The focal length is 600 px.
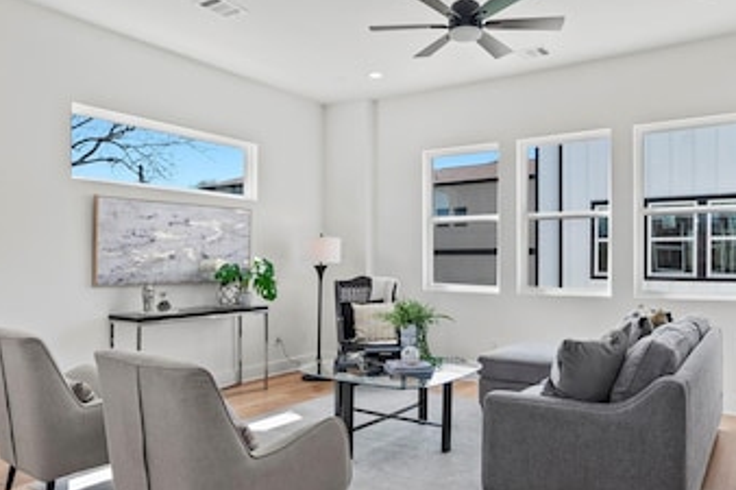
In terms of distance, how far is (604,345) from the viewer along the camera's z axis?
2658mm

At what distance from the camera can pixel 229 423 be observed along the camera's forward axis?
202 cm

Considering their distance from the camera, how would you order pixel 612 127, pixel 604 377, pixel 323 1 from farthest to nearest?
pixel 612 127 → pixel 323 1 → pixel 604 377

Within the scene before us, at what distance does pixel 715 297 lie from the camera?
4670 mm

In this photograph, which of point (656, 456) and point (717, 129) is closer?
point (656, 456)

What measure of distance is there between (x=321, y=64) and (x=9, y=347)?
371 cm

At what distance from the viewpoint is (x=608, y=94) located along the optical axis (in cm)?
522

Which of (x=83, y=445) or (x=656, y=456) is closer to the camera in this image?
(x=656, y=456)

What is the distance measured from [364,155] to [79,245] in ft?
10.4

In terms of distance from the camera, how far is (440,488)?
309 cm

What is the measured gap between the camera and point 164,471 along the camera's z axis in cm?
205

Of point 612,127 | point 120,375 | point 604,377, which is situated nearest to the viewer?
point 120,375

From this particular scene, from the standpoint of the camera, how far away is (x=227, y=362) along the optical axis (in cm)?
579

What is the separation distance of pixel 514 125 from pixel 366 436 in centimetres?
337

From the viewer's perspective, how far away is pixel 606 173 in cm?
533

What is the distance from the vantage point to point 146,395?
2.05 m

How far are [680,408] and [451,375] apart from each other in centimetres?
169

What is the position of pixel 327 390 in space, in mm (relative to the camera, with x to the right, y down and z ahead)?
(-353, 1355, 5499)

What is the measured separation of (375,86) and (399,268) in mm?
1975

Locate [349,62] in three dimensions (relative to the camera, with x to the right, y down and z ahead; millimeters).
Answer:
(-147, -1662, 5514)

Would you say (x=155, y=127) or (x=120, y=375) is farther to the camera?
(x=155, y=127)

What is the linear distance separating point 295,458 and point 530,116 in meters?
4.43

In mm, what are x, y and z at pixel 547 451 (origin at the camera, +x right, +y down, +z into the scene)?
(810, 927, 2585)
